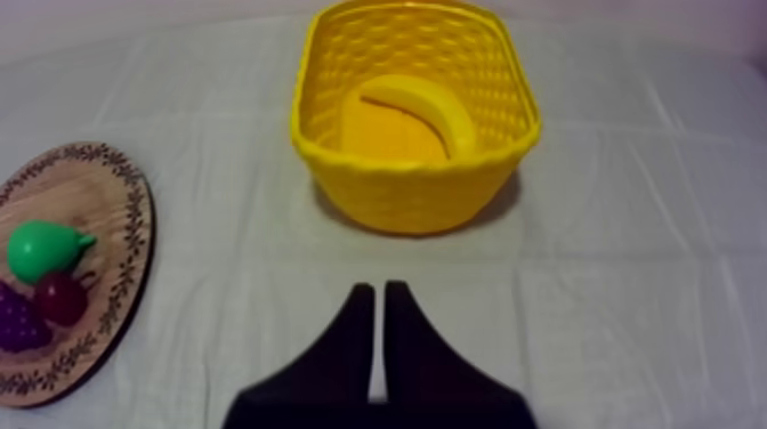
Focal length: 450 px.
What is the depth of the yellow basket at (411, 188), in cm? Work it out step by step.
Real size ≈ 17.7 cm
Edges: (291, 117), (540, 117)
Size in pixels = 540 − 291 = 249 px
Depth = focal length × real size / size in pixels = 450 × 17.7 / 249 = 32.0 cm
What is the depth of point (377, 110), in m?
0.444
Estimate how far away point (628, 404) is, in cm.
28.7
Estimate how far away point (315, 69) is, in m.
0.372
